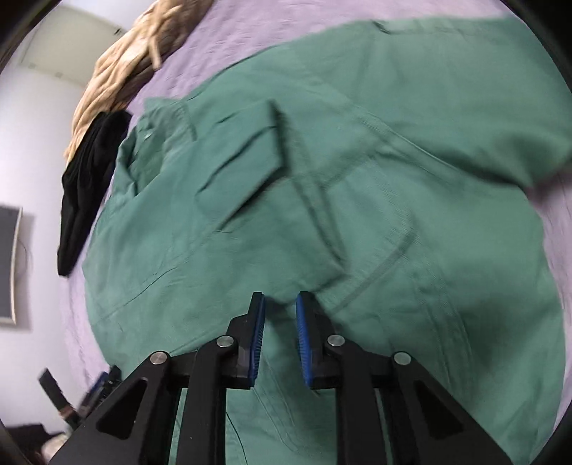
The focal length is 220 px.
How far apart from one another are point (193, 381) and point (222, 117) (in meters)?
0.192

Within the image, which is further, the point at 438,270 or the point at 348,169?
the point at 348,169

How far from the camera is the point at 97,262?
24.7cm

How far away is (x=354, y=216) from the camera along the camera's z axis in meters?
0.113

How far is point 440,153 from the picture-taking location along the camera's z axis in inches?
3.26

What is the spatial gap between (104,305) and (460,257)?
0.381m

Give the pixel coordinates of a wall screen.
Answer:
(9, 264)

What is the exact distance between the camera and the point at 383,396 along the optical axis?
0.062m

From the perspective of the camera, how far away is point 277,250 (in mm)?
134

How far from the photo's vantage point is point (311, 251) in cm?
12.4

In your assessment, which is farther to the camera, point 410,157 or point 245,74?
point 245,74

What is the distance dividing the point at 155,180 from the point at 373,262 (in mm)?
211

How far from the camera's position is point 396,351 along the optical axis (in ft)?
0.309

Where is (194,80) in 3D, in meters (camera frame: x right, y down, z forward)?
(-0.118, -0.223, 0.222)

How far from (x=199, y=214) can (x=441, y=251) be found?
16.4 centimetres

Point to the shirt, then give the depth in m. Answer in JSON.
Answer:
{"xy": [357, 178], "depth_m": 0.112}

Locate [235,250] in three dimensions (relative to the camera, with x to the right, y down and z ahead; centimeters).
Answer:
(-3.1, 0.4, 14.9)

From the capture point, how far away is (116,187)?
234mm

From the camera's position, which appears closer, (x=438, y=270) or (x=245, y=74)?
(x=438, y=270)
